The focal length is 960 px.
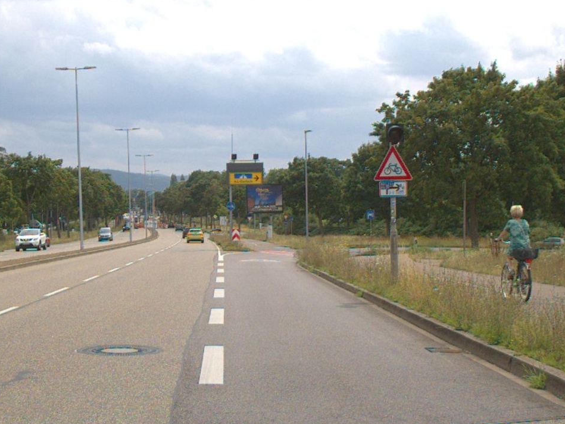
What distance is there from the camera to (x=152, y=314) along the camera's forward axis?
1692 cm

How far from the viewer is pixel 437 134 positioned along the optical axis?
226 ft

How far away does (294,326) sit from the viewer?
15.1m

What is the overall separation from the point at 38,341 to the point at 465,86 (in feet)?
200

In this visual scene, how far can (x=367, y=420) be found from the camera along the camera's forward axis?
780 centimetres

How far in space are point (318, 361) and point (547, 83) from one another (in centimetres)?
7094

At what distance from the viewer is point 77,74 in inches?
2184

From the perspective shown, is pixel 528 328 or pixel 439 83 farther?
pixel 439 83

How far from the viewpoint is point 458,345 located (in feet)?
43.1

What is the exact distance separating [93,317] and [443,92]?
54085mm

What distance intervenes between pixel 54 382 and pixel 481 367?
4686 mm

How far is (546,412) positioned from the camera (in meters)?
8.26

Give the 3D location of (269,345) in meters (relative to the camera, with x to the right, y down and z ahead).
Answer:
(-0.17, 1.66, 12.51)

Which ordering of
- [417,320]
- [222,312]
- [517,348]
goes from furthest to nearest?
[222,312] > [417,320] > [517,348]

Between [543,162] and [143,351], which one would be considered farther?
[543,162]

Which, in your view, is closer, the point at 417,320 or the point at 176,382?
the point at 176,382

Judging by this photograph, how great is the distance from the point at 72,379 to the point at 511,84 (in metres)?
61.0

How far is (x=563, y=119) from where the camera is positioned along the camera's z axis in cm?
6853

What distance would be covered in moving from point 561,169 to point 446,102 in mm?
12052

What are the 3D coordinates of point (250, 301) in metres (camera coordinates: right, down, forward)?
(-0.68, 1.81, 20.35)

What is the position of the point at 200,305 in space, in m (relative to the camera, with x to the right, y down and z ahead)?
(-1.62, 1.77, 18.86)

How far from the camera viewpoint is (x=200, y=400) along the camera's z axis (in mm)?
8509

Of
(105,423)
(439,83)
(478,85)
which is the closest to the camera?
(105,423)
